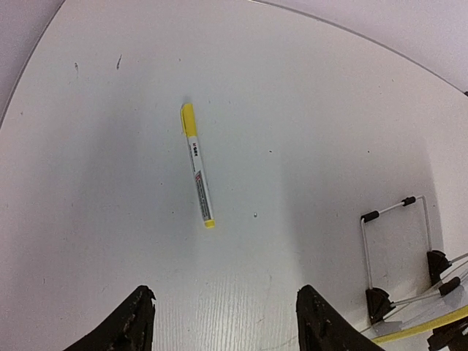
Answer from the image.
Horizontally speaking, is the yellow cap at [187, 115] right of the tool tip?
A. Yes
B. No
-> B.
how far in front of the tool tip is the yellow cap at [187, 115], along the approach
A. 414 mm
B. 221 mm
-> B.
